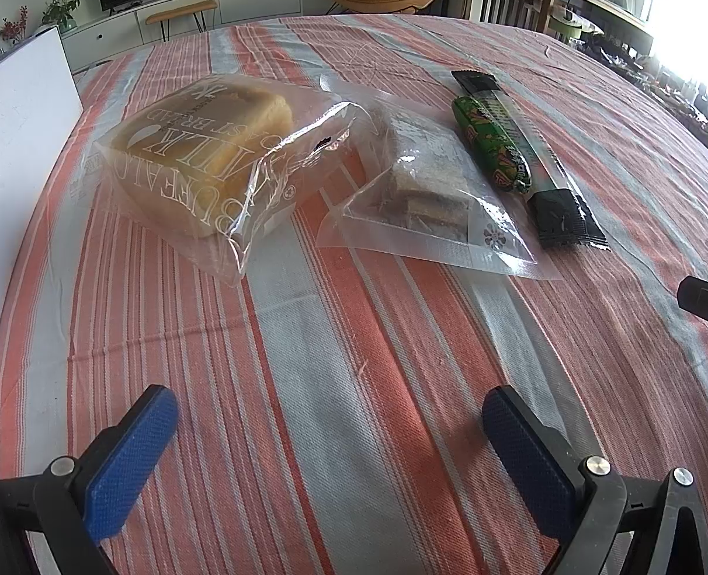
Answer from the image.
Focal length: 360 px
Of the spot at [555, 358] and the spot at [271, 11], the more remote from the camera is the spot at [271, 11].
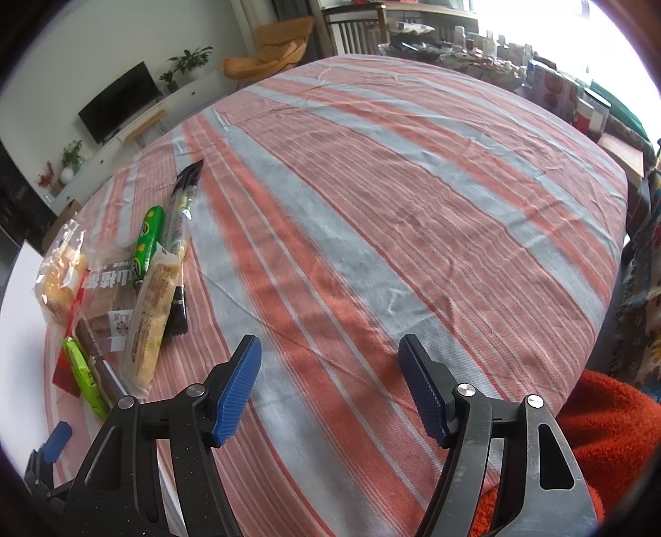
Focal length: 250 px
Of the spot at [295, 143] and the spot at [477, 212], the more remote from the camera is the spot at [295, 143].
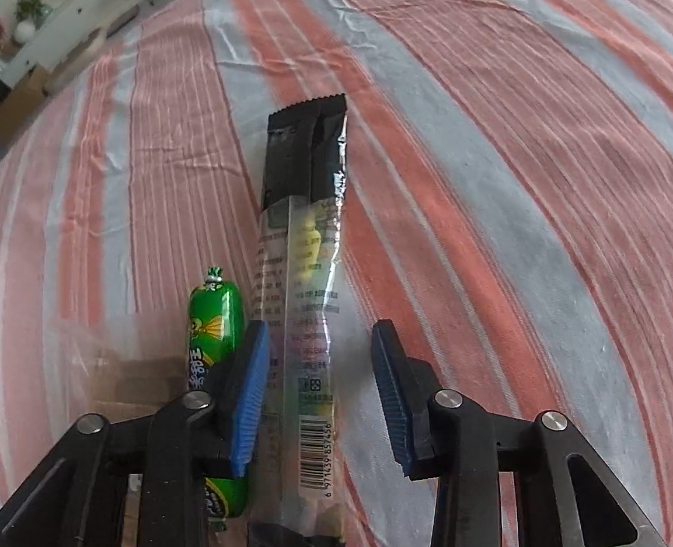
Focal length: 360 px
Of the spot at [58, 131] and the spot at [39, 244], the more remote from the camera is the spot at [58, 131].
